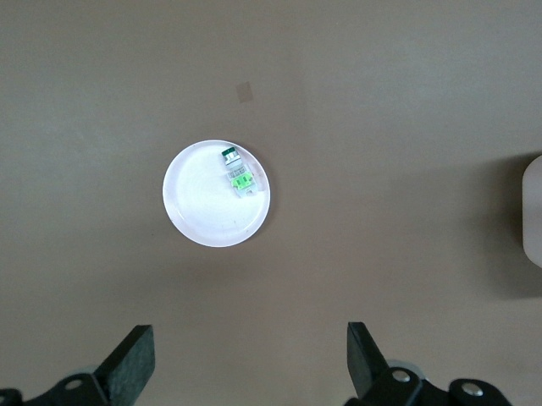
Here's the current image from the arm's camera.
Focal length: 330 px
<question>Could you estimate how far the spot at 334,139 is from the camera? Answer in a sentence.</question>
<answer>From the lens, the spot at 334,139 is about 21.6 inches away.</answer>
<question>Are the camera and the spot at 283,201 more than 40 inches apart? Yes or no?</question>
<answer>no</answer>
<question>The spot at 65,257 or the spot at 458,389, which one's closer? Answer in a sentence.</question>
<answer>In the depth comparison of the spot at 458,389 and the spot at 65,257, the closer one is the spot at 458,389.</answer>
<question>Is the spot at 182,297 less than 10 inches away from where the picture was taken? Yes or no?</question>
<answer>no</answer>
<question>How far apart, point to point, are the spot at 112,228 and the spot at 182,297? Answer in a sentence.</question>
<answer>The distance separating the spot at 112,228 and the spot at 182,297 is roughly 7.1 inches.</answer>
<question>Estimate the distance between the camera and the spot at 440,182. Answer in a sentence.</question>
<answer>Measured from the camera, the spot at 440,182 is 21.7 inches away.</answer>
